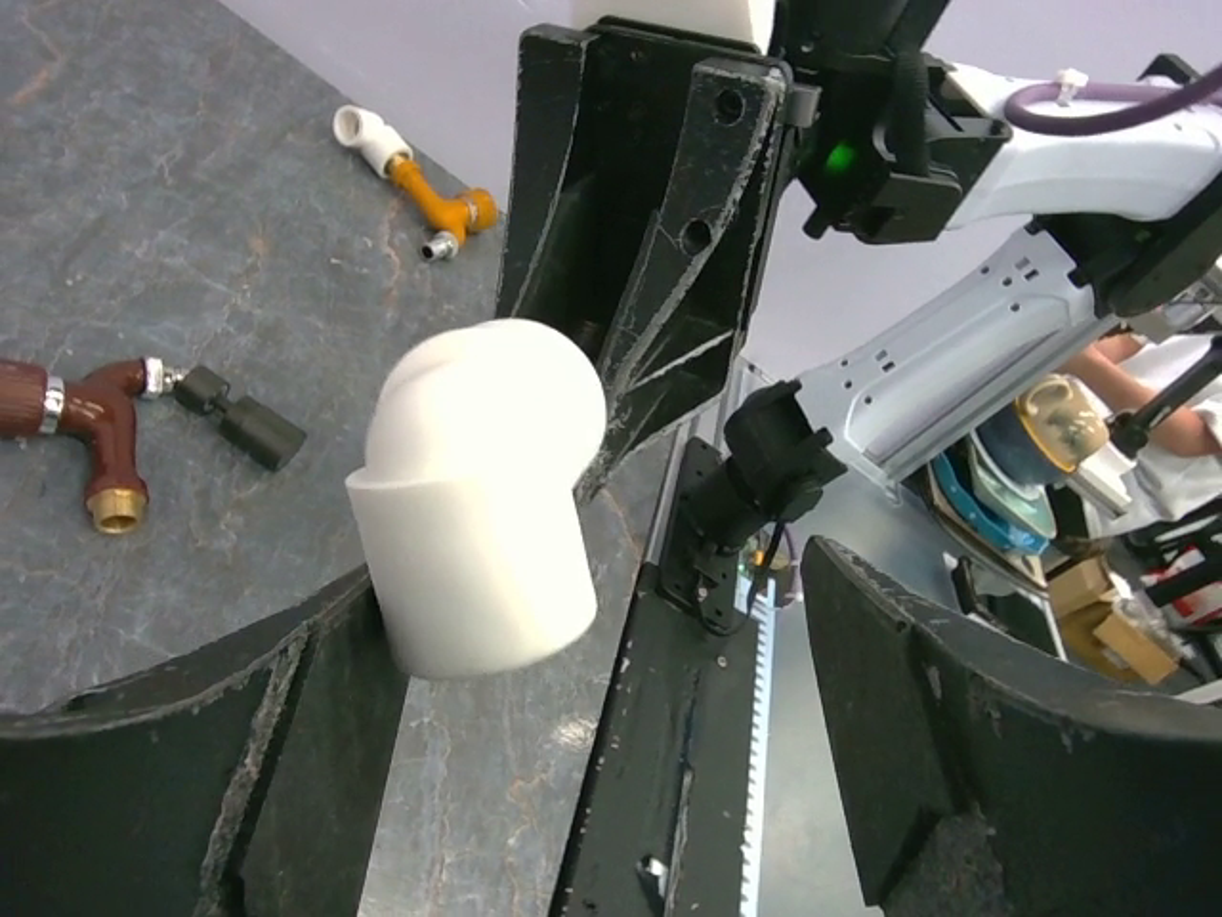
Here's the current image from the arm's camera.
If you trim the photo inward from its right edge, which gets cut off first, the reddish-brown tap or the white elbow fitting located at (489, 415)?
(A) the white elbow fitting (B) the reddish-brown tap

(A) the white elbow fitting

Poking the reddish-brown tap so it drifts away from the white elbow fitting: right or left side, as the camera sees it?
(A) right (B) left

(A) right

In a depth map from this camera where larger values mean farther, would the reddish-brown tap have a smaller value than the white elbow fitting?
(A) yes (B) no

(B) no

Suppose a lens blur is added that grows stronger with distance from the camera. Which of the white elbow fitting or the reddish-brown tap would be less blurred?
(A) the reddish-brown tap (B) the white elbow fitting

(B) the white elbow fitting

